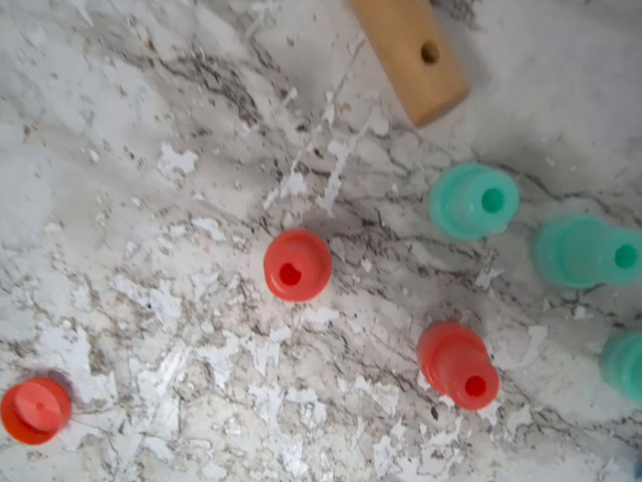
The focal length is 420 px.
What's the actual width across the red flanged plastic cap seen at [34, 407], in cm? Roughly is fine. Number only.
3

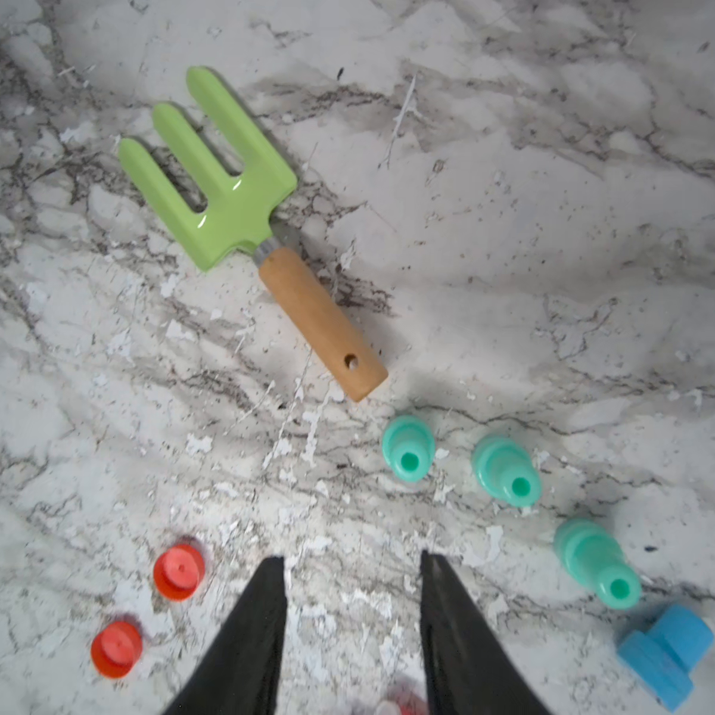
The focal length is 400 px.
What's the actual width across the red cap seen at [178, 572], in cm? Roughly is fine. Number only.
3

